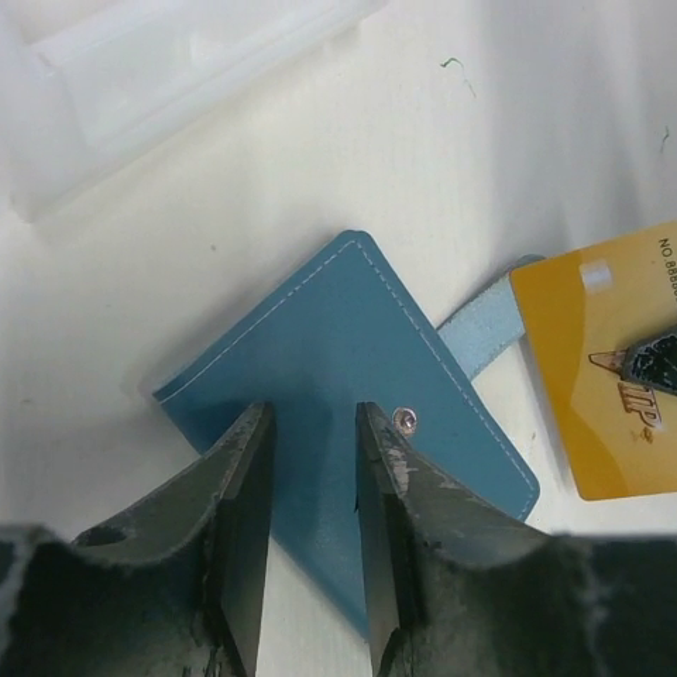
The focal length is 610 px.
> Which way should the gripper move sideways to back away from the gold card at pixel (649, 443), left or right, from the camera's view?
left
> Would the gold card at pixel (649, 443) be in the half of this photo touching the neighbouring image if the neighbour went on the left?
no
